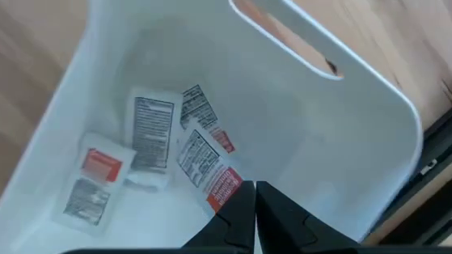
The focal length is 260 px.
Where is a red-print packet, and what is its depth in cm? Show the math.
Location: (83, 209)
Endpoints: (70, 175), (117, 194)
Size in pixels = √((117 - 70)² + (194 - 175)²) = 51 px
Actual size ≈ 3.2 cm
Distance = focal length · actual size / size in pixels = 260 · 3.2 / 51 = 16.3 cm
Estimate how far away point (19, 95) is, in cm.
15.1
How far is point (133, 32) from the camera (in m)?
0.154
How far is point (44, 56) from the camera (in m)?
0.148
